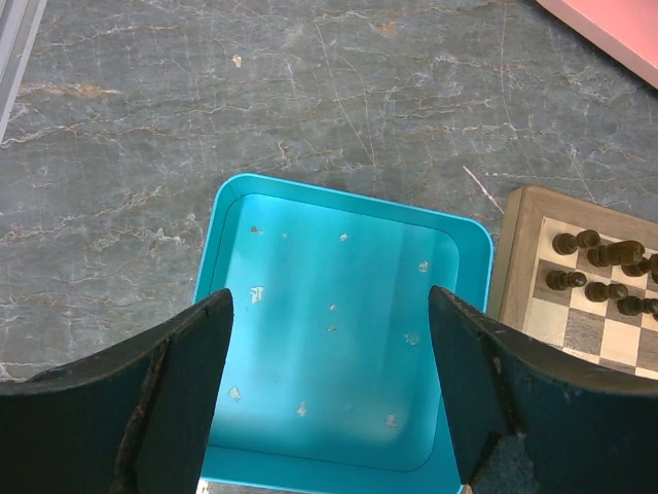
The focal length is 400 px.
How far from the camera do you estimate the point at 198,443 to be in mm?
113

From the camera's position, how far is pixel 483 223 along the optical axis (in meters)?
0.326

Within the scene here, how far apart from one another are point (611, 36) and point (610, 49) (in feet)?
0.044

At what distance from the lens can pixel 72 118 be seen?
29.6cm

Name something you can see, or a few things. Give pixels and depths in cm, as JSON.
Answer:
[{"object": "turquoise tray", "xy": [339, 268], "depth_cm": 30.5}]

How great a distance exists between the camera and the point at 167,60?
31.0 centimetres

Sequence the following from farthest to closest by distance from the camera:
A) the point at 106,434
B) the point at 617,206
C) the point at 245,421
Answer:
the point at 617,206 > the point at 245,421 > the point at 106,434

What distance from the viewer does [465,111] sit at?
335mm

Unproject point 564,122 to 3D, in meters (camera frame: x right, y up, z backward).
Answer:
(0.199, 0.108, -0.346)

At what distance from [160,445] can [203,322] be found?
3.6cm

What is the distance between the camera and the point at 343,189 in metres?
0.315

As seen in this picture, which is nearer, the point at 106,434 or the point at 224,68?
the point at 106,434

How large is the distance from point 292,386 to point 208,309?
18.7 centimetres

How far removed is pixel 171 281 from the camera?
0.292 m

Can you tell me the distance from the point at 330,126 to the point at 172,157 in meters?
0.124

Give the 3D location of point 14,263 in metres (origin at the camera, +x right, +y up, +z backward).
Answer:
(-0.225, -0.011, -0.280)

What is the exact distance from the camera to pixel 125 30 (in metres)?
0.309

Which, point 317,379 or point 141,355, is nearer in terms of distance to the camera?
point 141,355
